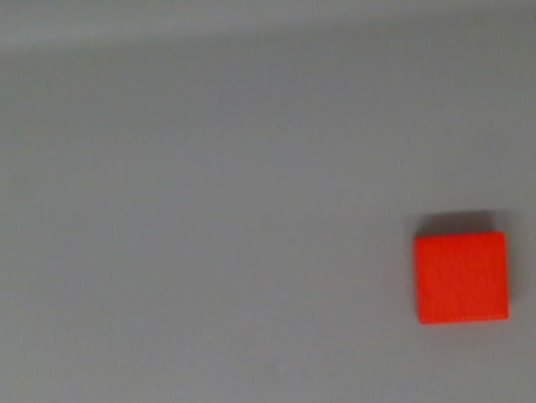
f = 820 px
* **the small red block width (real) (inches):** 1.8
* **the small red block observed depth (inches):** 16.2
